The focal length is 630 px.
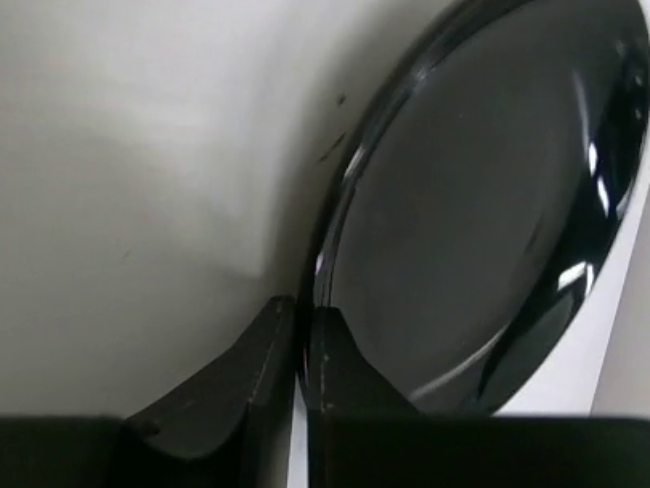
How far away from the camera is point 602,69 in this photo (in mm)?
204

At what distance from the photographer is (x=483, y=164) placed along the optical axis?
186mm

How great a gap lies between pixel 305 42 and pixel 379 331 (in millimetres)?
83

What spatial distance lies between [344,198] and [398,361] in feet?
0.22

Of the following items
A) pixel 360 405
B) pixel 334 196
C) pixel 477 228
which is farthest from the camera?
pixel 477 228

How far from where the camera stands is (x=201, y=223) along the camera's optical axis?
0.12 m

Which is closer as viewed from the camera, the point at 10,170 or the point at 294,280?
the point at 10,170

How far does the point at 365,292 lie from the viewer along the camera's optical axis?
165mm

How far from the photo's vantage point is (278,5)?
0.12 m

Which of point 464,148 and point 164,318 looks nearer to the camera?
point 164,318

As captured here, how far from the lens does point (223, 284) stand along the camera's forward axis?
0.13 m

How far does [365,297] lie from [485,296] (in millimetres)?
69

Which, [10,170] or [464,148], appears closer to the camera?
[10,170]

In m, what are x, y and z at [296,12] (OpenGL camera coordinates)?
(-0.006, 0.047, -0.128)

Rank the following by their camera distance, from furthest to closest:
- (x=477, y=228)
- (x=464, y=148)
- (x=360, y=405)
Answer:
(x=477, y=228), (x=464, y=148), (x=360, y=405)

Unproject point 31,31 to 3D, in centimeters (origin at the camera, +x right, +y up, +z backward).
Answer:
(-4.3, 3.1, -9.1)

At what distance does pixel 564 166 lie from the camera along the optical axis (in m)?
0.22

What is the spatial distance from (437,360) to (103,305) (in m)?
0.13

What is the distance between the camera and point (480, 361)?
0.23 m

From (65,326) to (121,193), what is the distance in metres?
0.03

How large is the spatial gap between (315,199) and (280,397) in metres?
0.05

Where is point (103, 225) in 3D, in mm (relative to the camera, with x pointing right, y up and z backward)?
(-38, 3, -108)

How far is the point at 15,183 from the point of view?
0.10 m
